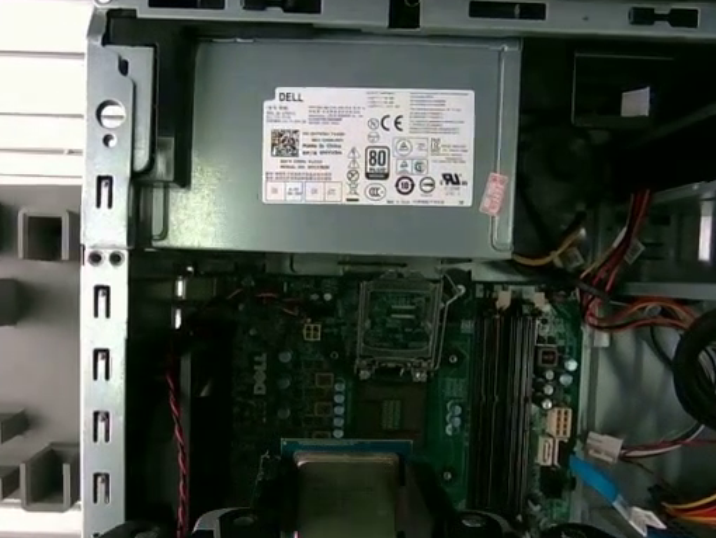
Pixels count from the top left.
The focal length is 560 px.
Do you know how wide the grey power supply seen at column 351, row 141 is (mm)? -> roughly 78 mm
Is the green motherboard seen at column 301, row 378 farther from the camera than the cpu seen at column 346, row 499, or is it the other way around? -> The green motherboard is further.
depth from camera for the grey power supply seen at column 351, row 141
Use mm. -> Around 205 mm.
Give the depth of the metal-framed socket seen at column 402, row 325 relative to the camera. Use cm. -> Roughly 34.9 cm from the viewpoint.
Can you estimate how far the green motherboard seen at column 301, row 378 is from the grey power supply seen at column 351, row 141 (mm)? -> I get 183 mm.
